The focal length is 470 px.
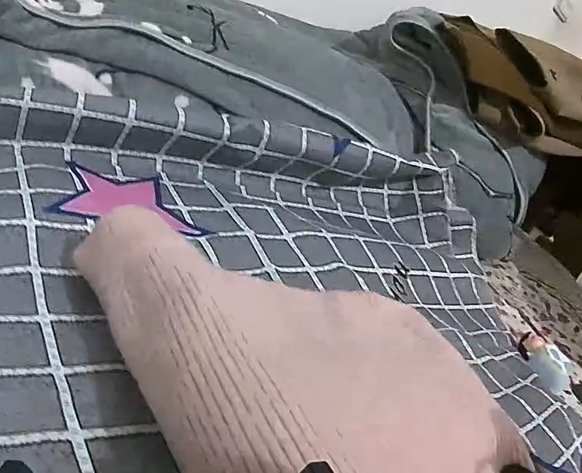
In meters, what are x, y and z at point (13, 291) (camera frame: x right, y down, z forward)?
(-0.144, 0.024, 0.211)

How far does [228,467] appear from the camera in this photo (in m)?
0.144

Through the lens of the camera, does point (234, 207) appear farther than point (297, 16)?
No

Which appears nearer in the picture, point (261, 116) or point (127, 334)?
point (127, 334)

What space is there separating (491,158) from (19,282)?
2.035ft

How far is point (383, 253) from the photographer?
0.451 metres

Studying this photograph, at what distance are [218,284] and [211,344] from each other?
39 millimetres

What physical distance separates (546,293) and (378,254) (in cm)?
48.2

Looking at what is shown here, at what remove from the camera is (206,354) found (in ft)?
0.571

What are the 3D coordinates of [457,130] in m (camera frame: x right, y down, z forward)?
(0.236, -0.155, 0.610)

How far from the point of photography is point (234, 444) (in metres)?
0.149

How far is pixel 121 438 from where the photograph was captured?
0.551 ft

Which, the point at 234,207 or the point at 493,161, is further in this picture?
the point at 493,161

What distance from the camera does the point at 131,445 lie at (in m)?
0.167

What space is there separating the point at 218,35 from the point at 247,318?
0.387 m

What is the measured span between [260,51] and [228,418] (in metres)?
0.442

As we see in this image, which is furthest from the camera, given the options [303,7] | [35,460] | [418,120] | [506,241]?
[303,7]

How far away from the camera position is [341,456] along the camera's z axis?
151 mm

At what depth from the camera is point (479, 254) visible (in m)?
0.676

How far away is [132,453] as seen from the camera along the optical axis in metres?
0.164

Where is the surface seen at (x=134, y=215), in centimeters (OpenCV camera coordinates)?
(-8.3, -1.3, 24.2)

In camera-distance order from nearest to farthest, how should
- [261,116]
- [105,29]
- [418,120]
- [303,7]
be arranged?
[105,29], [261,116], [418,120], [303,7]

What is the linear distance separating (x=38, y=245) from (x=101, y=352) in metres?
0.091
